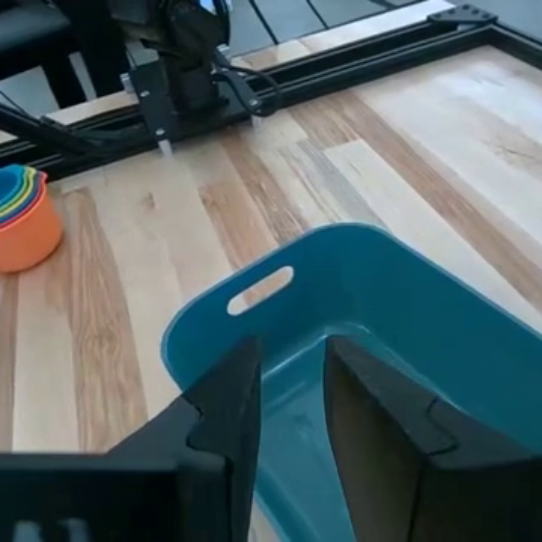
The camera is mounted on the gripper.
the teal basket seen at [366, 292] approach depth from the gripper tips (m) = 0.191
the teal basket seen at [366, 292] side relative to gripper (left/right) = right
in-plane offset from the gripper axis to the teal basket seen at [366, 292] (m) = right: 0.064, then down: 0.064
